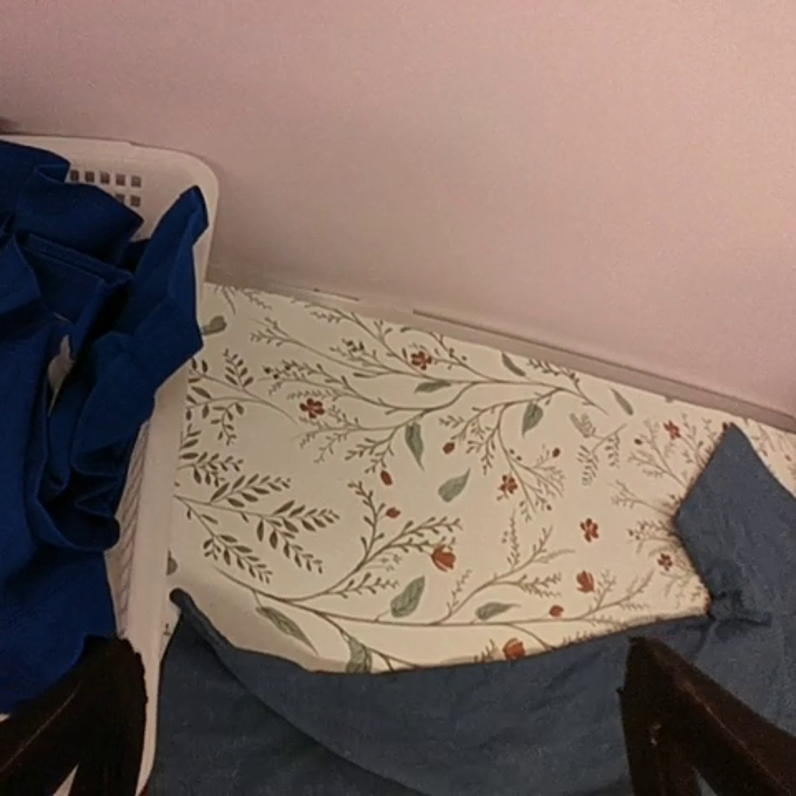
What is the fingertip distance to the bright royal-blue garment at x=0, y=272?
About 318 mm.
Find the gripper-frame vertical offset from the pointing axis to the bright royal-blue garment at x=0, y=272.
Up by 30 mm.
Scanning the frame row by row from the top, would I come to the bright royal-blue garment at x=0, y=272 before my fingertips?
Yes.
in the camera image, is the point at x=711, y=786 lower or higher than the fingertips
Lower.
